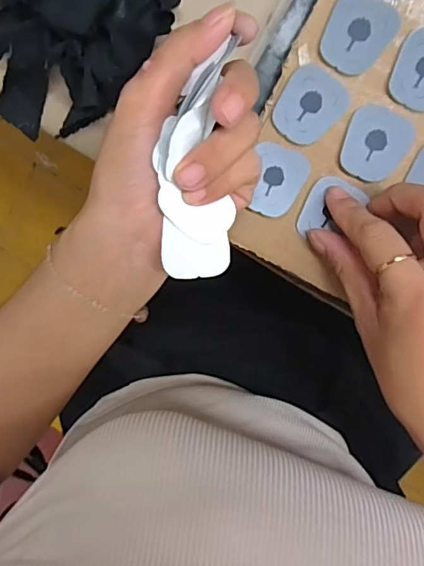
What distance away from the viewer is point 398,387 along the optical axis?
10.39 inches

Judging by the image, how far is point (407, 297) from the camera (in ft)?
0.785

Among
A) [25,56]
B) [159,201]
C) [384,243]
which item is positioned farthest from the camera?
[25,56]

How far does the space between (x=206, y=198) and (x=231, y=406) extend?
0.171 m

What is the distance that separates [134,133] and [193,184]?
1.37 inches

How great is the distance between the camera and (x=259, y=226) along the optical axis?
11.81 inches

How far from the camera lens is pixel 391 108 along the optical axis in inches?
10.64

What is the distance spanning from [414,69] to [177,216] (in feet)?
0.485

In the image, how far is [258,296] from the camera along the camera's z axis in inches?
16.45

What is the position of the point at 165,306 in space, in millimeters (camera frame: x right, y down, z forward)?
(-38, 16, 411)

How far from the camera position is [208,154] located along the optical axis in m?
0.216

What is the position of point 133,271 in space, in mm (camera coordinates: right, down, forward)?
(-38, -6, 245)

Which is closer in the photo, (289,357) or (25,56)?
(25,56)

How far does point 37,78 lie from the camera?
0.284 m

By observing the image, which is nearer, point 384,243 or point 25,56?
point 384,243

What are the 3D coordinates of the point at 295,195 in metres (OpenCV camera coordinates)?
(0.046, -0.051, 0.289)

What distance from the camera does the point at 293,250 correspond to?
0.993 ft

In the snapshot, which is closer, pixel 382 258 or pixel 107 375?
pixel 382 258

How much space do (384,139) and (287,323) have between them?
0.182 m

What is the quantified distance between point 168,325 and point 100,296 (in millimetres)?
161

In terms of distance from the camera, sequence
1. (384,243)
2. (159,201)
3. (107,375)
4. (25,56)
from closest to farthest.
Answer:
1. (159,201)
2. (384,243)
3. (25,56)
4. (107,375)

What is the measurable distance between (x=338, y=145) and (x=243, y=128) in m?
0.080

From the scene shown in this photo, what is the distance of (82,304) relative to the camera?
253 millimetres
